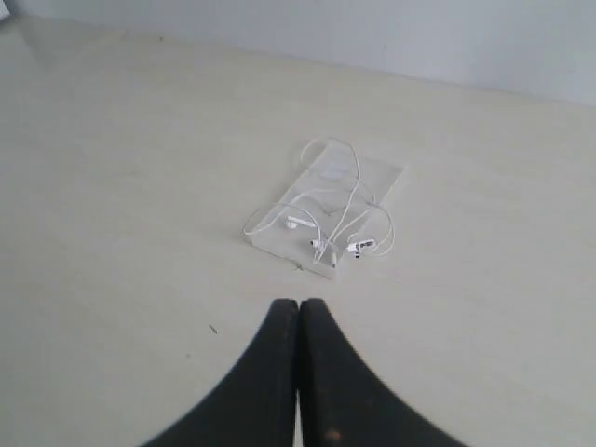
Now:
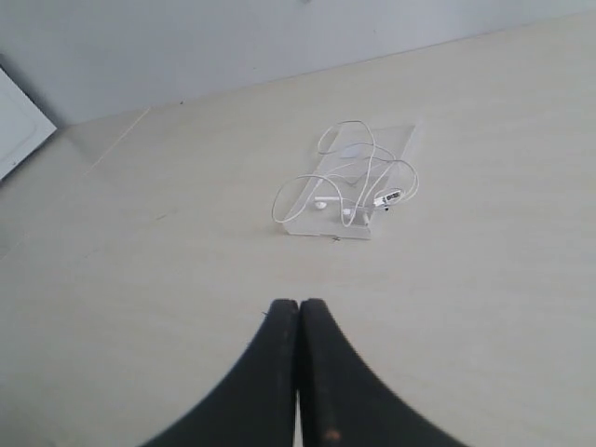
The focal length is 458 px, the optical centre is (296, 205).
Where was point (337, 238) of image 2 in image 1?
[300, 267]
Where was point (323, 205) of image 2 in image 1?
[294, 225]
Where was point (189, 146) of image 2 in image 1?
[162, 99]
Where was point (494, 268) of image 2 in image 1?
[443, 356]
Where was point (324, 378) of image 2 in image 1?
on the gripper
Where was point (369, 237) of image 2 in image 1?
[333, 278]
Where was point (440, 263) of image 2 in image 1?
[396, 332]
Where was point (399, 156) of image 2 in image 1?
[379, 201]
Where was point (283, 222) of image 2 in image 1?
[250, 234]
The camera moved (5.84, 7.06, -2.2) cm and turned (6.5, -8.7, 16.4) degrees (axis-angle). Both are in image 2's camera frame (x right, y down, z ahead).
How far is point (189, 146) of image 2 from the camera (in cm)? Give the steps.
In image 1: (162, 99)
Lens distortion: small
Corrected for the turn = (162, 99) rotated by (-6.5, 8.7, -16.4) degrees = (220, 185)
Disparity in y = 185 - 146 = 39 px
Pixels from centre = 185 - 205 = -20 px
Depth = (focal length × move down - pixels from centre × move ahead) / disparity = (458 × 7.06 - (-20) × (-2.2)) / 39 = (3233.48 - 44) / 39 = 3189.48 / 39 = 81.8 cm
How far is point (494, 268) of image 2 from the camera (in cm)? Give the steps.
In image 1: (443, 356)
Lens distortion: small
Corrected for the turn = (443, 356) rotated by (-6.5, 8.7, -16.4) degrees = (582, 364)
Disparity in y = 364 - 268 = 96 px
Pixels from centre = 364 - 205 = 159 px
Depth = (focal length × move down - pixels from centre × move ahead) / disparity = (458 × 7.06 - 159 × (-2.2)) / 96 = (3233.48 - (-349.8)) / 96 = 3583.28 / 96 = 37.3 cm
